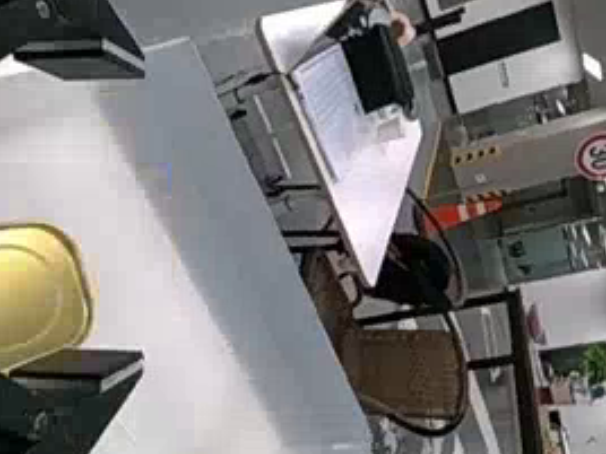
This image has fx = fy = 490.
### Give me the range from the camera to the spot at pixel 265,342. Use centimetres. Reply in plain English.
Estimated at 40.7 cm.

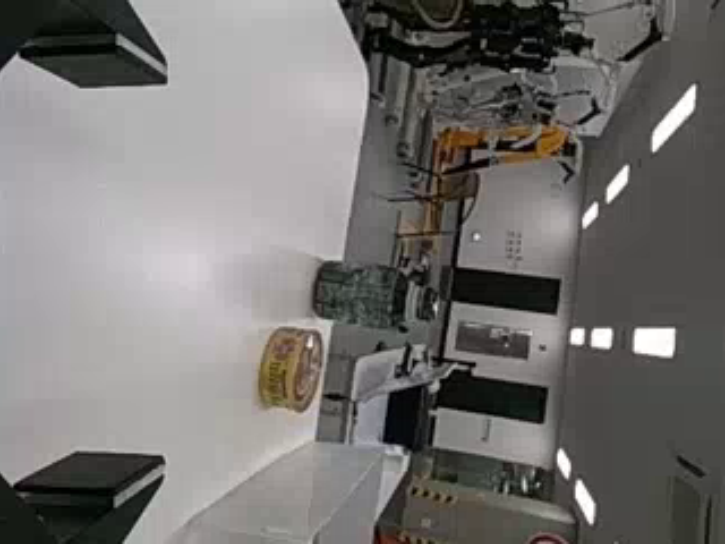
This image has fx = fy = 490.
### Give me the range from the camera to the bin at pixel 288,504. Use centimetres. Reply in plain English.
Estimated at 38.5 cm.

